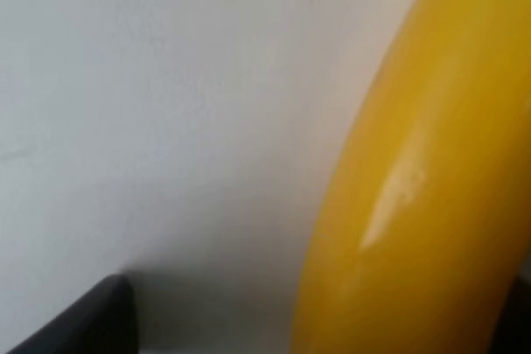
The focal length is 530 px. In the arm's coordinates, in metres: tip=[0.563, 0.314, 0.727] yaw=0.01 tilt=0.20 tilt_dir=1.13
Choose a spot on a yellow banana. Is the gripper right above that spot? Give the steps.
Yellow banana: pixel (442, 187)
Where the gripper would land: (299, 293)
Gap right in the image ≈ 0.022 m
Gap up in the image ≈ 0.032 m
Image right, in the arm's axes = (cos(yaw), sin(yaw)) = (cos(0.01), sin(0.01)) = (1.000, 0.010)
Image up, in the arm's axes = (-sin(yaw), cos(yaw)) = (-0.010, 1.000)
Move = gap right × image right + gap up × image up = 0.022 × (1.000, 0.010) + 0.032 × (-0.010, 1.000) = (0.022, 0.032) m
Target = tip + move = (0.563, 0.314) + (0.022, 0.032) = (0.585, 0.346) m
Length of the move = √(0.022² + 0.032²) = 0.039 m
Lined up (within 0.02 m)? 0.039 ≥ 0.02, so no
